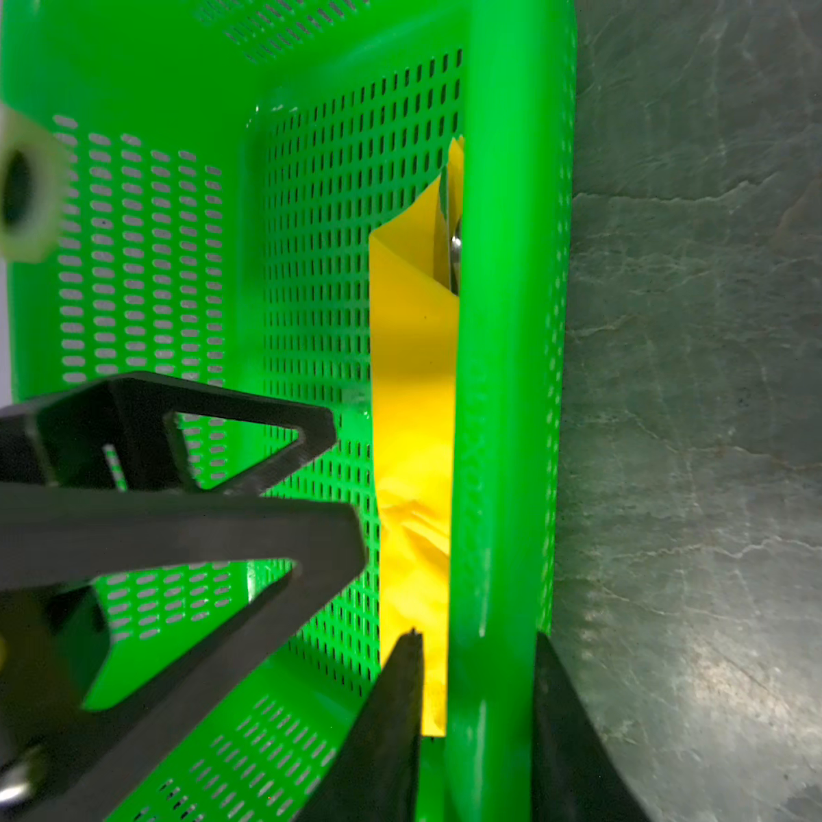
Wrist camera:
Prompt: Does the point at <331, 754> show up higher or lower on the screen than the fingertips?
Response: Lower

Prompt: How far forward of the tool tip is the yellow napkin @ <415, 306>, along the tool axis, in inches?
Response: Roughly 4.0 inches

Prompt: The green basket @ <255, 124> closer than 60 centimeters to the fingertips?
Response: Yes

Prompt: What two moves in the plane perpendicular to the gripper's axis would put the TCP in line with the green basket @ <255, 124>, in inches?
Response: 4.5 inches to the left, then 3.9 inches up

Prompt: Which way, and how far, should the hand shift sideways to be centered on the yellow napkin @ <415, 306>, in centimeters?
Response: 1.8 centimeters to the left

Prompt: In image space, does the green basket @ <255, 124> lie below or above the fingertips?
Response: Above

